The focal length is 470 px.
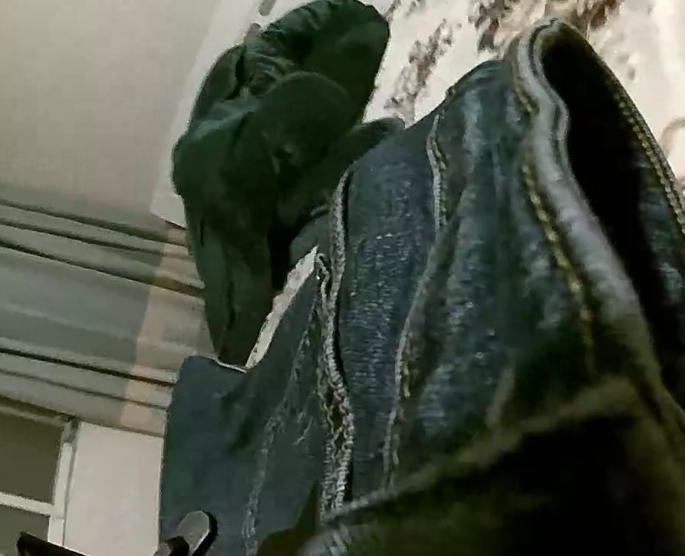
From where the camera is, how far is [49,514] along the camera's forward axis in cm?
133.9

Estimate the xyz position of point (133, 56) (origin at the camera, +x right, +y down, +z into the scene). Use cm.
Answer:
(-75.1, -80.5, 142.5)

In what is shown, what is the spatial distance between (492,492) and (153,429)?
166.1cm

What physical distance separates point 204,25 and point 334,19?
494 millimetres

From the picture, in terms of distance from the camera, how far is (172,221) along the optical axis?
1.985m

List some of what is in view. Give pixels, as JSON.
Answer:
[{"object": "jeans", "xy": [495, 313]}]

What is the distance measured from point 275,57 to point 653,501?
1229 mm

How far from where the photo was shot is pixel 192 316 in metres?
1.804

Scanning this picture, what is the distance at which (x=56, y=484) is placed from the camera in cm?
139.8

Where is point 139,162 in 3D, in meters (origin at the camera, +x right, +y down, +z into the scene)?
(-0.820, -0.488, 1.756)

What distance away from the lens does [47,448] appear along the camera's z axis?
1.505m

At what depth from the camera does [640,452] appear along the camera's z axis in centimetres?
5.3

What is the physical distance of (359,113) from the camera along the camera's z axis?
1030 millimetres

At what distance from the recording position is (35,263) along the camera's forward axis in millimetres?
1612

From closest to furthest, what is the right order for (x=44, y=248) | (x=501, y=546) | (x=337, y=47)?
(x=501, y=546) → (x=337, y=47) → (x=44, y=248)

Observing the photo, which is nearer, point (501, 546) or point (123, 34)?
point (501, 546)

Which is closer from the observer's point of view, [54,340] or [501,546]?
[501,546]

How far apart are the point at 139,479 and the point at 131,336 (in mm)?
520
